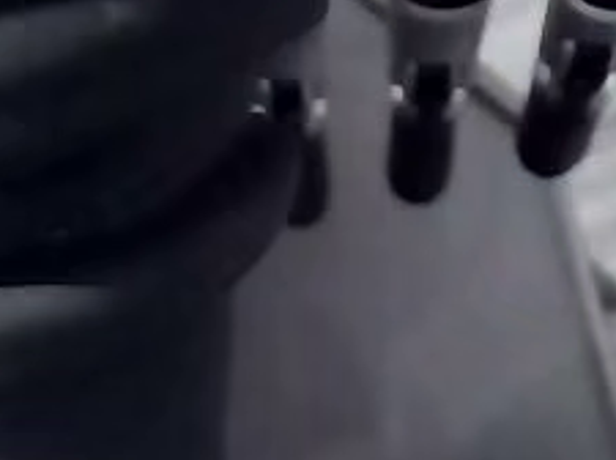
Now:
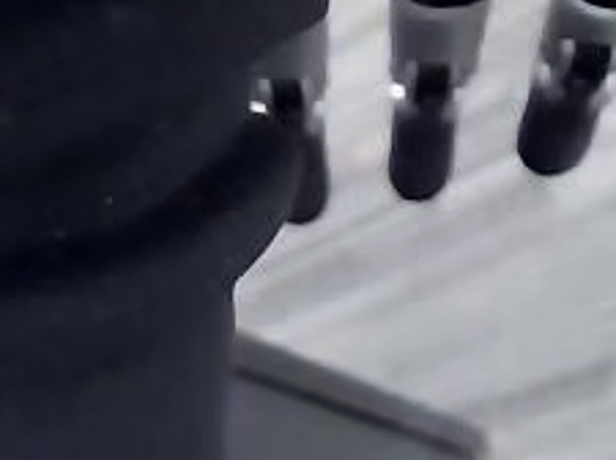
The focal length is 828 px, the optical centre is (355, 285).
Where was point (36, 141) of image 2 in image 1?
on the gripper
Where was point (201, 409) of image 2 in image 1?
on the gripper
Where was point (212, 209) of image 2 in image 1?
on the gripper
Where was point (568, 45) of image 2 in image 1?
on the gripper
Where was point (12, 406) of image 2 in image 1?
on the gripper
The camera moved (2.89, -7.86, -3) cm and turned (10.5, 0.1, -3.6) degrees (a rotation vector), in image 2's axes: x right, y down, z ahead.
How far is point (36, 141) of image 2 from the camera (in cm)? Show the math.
Match in image 1: it moves with the camera, so can't triangulate
Depth by eye ≈ 5.0 cm
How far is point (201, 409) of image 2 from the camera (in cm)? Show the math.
Match in image 1: it moves with the camera, so can't triangulate
Depth by eye ≈ 7.3 cm
